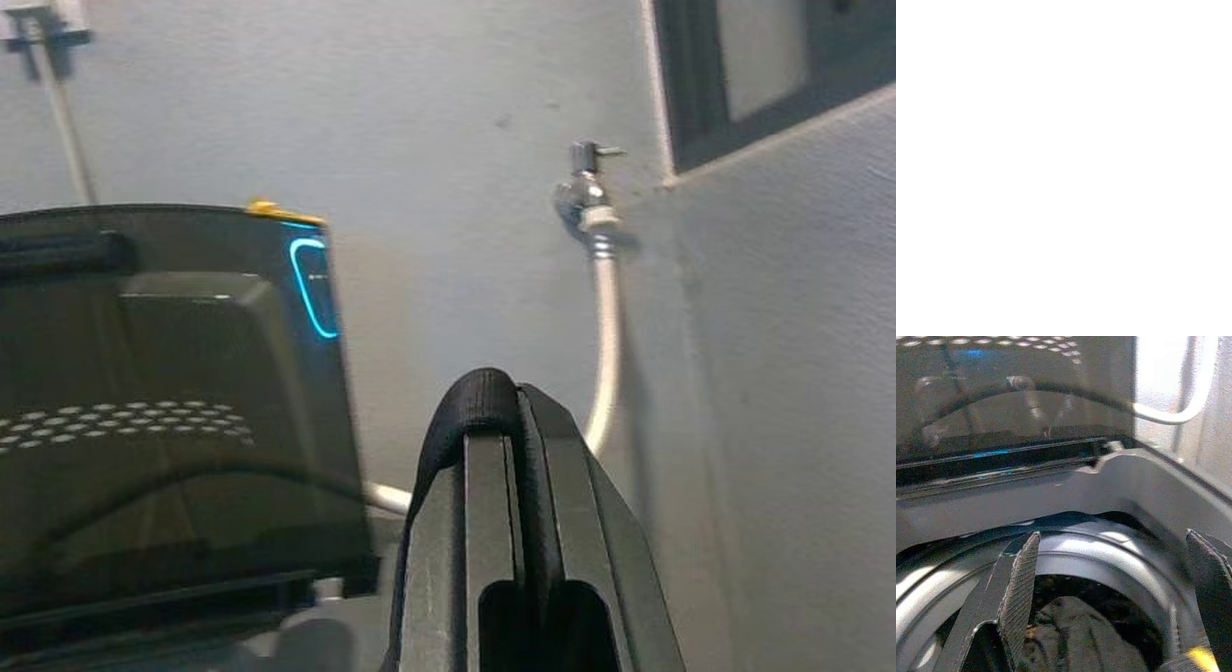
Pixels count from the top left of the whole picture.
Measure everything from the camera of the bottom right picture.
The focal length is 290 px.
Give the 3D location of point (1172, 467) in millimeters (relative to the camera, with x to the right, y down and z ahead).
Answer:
(146, -49, 377)

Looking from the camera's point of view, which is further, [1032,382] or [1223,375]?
[1223,375]

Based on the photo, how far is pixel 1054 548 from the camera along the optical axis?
47.1 cm

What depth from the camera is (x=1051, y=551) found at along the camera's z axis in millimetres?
473

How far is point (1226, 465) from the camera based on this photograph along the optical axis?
720 mm

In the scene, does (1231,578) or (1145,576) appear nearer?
(1231,578)

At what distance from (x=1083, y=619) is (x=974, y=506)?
0.233 meters

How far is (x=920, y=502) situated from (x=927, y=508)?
1.2 centimetres

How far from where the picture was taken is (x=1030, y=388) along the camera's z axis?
14.99 inches

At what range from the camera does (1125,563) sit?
18.54 inches

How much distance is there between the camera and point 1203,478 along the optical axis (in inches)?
13.18

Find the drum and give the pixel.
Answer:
[1081,615]

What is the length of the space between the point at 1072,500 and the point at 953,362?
0.769ft

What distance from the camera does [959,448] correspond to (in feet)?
1.288

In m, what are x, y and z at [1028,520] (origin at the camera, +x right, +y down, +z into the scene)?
(-0.054, 0.025, 0.442)

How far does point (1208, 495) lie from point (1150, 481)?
0.098m

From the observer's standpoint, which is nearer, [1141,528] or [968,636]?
[968,636]

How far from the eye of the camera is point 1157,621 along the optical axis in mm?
447
